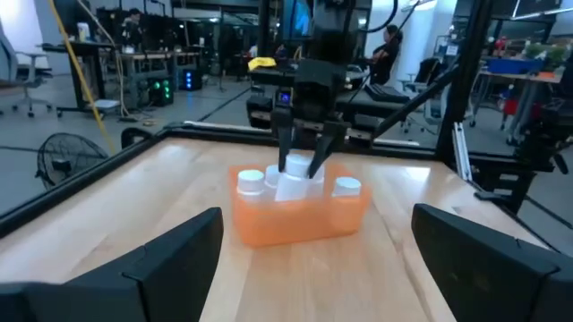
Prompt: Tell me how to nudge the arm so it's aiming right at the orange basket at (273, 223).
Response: 1.2 inches to the left / 5.4 inches down

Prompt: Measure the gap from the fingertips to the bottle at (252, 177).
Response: approximately 11.4 inches

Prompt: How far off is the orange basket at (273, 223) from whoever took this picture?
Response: approximately 14.2 inches

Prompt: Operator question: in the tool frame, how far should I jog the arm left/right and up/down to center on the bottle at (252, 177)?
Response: 2.4 inches to the left / 3.8 inches down

